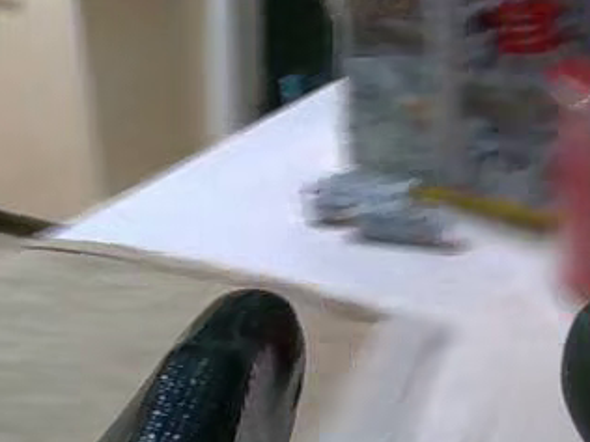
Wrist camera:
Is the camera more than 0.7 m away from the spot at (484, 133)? no
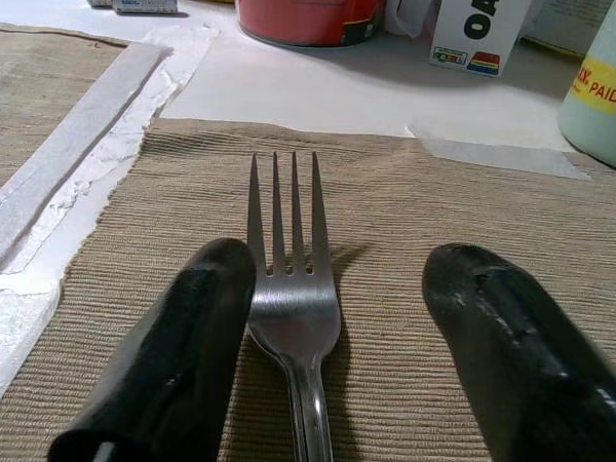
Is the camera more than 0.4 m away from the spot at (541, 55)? no
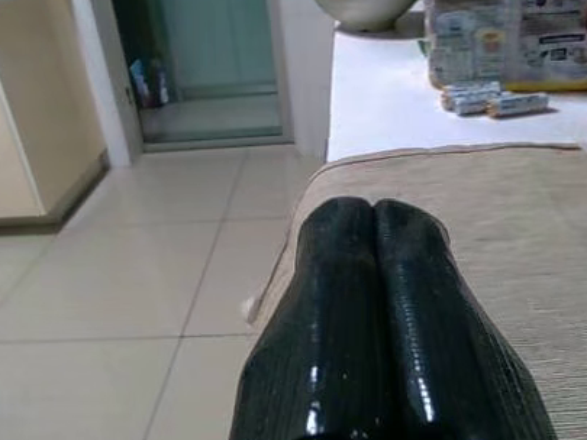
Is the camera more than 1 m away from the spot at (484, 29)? no
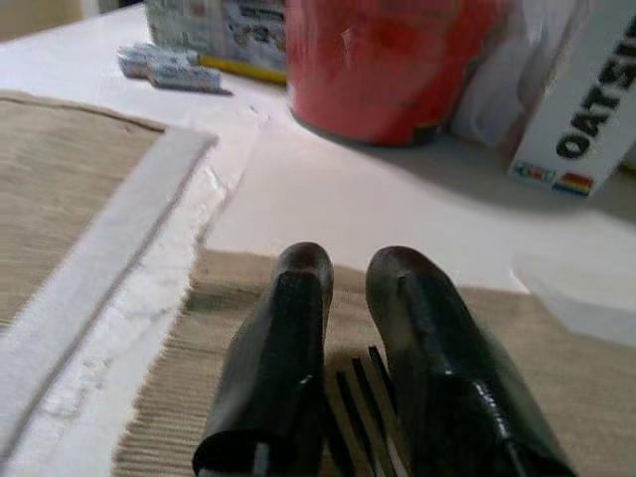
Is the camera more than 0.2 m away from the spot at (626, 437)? no
